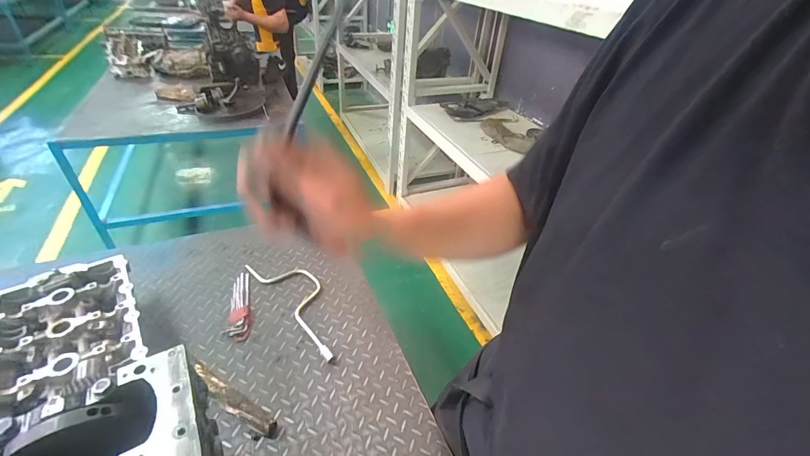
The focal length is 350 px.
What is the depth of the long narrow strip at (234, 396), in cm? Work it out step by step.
Opposite edges: (194, 368), (277, 431)
Physical span across the view ≈ 21.6 cm
Span in the image = √((277 - 194)² + (431 - 368)²) = 104 px
Depth = focal length × physical span / span in the image = 350 × 21.6 / 104 = 72.7 cm
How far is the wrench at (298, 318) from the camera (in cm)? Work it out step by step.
Opposite edges: (246, 264), (331, 362)
Physical span across the view ≈ 34.6 cm
Span in the image = √((331 - 246)² + (362 - 264)²) = 130 px
Depth = focal length × physical span / span in the image = 350 × 34.6 / 130 = 93.2 cm
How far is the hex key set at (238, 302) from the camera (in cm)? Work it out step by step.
Opposite edges: (248, 273), (234, 340)
Physical span across the view ≈ 17.8 cm
Span in the image = √((248 - 234)² + (340 - 273)²) = 68 px
Depth = focal length × physical span / span in the image = 350 × 17.8 / 68 = 91.6 cm
